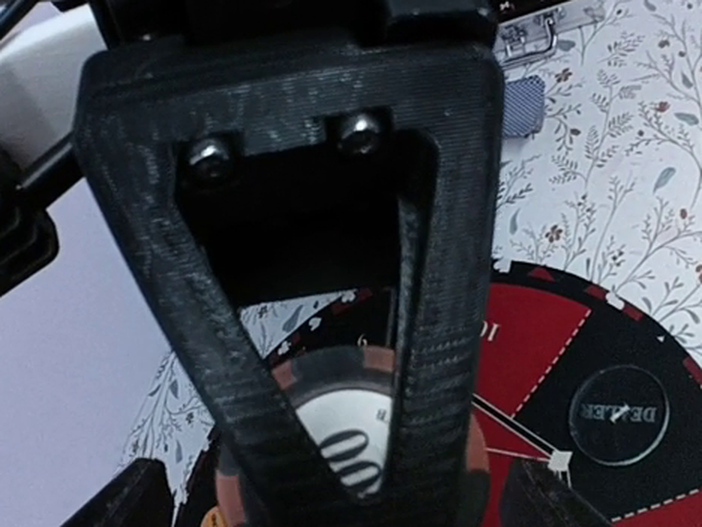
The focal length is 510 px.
> Find the real distance, not the image one, between point <77, 407> and point <672, 36>. Tell me briefly.
A straight line from point <77, 407> to point <672, 36> would be 74.6 centimeters long.
> For the log: distance between point <591, 258> and point <188, 155>? Tell me briefly.
distance from point <591, 258> to point <188, 155> is roughly 32.8 centimeters
> How far away from the viewer does point <309, 317> sit? Tell me briefly.
From where the picture was taken, point <309, 317> is about 48.6 centimeters away.
> How much distance separates the camera from point <248, 424>? Tell me briefly.
From the viewpoint of this photo, point <248, 424> is 6.4 centimeters away.
> How far apart are point <309, 317> and point <248, 424> in real space, point to point? Tell me briefly.
In the real scene, point <309, 317> and point <248, 424> are separated by 42.4 centimeters, point to point.
> Let me know the depth of point <188, 155>. Tell me briefly.
Along the camera's viewing axis, point <188, 155> is 6.5 centimeters out.
